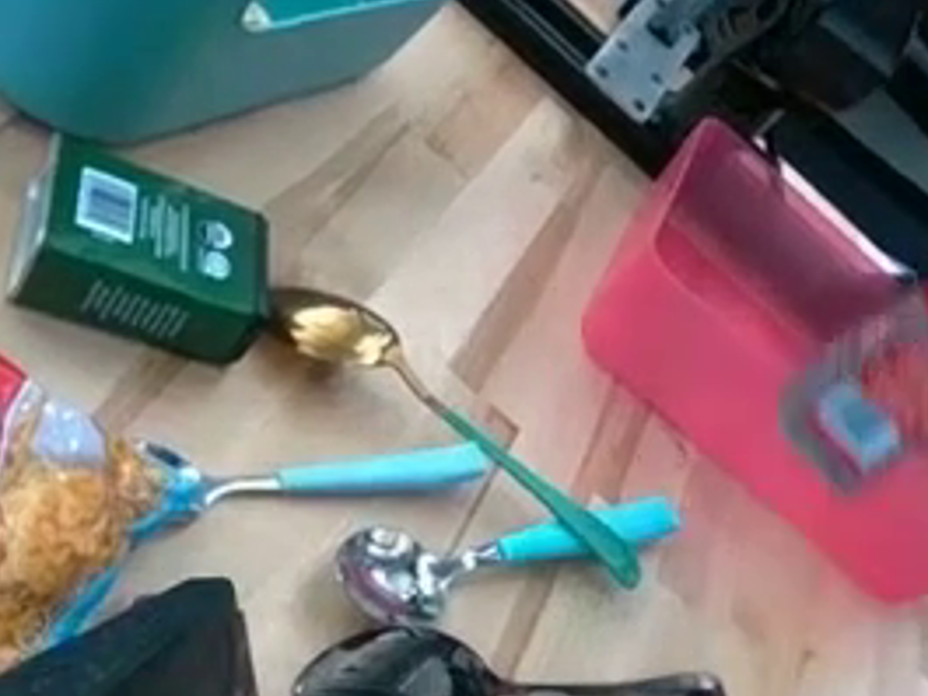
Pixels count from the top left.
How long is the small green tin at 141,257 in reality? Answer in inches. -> 3.3 in
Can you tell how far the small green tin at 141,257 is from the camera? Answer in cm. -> 38.5 cm
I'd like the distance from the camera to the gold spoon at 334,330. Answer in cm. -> 44.1 cm
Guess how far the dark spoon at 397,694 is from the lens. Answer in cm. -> 37.4 cm
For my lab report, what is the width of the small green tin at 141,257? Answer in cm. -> 5.9 cm
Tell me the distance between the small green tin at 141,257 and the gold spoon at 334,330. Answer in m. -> 0.082 m
